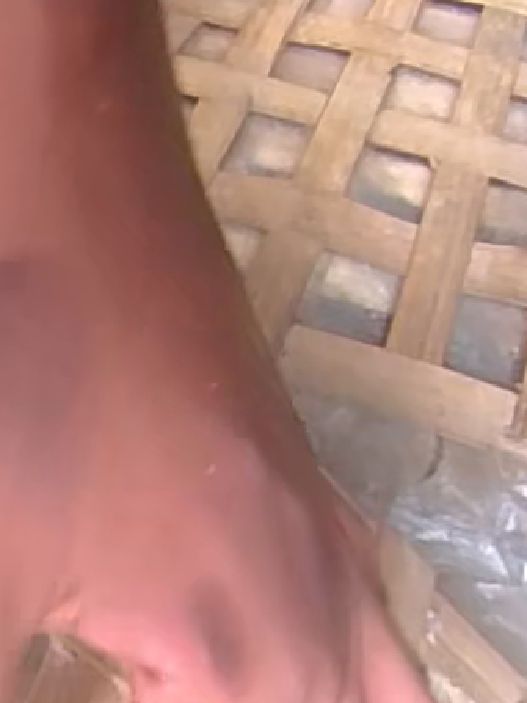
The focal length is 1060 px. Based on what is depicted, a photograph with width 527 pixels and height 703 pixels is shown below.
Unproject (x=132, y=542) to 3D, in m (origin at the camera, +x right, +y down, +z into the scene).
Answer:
(-0.017, 0.024, 0.136)

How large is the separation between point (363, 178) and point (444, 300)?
0.092 meters

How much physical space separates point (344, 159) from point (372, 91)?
0.059m

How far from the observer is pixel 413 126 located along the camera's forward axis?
0.563 meters

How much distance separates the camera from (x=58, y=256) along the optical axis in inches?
5.21

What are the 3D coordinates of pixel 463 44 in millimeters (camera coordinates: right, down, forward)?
(115, -177, 613)

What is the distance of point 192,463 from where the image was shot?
13.9 cm

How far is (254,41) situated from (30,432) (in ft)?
1.692

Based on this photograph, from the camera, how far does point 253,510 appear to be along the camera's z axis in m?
0.144

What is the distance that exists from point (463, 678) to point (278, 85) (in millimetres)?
348

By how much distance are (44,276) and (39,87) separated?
2.7cm

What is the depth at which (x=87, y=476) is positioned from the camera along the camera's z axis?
0.133 meters

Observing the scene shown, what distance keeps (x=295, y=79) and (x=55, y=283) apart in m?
0.483

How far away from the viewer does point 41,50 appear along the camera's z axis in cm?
13.8

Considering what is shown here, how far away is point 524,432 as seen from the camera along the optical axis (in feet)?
1.487

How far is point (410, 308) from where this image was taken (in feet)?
1.625

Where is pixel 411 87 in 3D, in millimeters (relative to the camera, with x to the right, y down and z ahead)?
(81, -146, 585)

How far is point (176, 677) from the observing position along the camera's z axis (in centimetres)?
14.1
